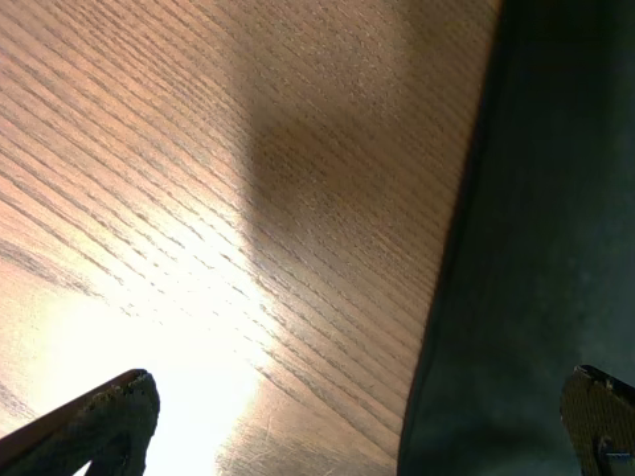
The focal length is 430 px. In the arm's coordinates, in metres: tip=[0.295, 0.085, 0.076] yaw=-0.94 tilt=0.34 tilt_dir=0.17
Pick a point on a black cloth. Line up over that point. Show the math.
Black cloth: pixel (613, 266)
Where the gripper would land: (327, 286)
Offset right in the image: about 0.132 m
Offset up in the image: about 0.005 m
Image right, in the arm's axes = (cos(yaw), sin(yaw)) = (cos(-0.94), sin(-0.94)) = (0.590, -0.808)
Image up, in the arm's axes = (-sin(yaw), cos(yaw)) = (0.808, 0.590)
Move = offset right * image right + offset up * image up = 0.132 * (0.590, -0.808) + 0.005 * (0.808, 0.590) = (0.082, -0.104) m
New position = tip + move = (0.295, 0.085) + (0.082, -0.104) = (0.377, -0.019) m
Distance to move = sqrt(0.082^2 + (-0.104)^2) = 0.132 m
Lined up before moving (within 0.02 m)? 0.132 >= 0.02, so no
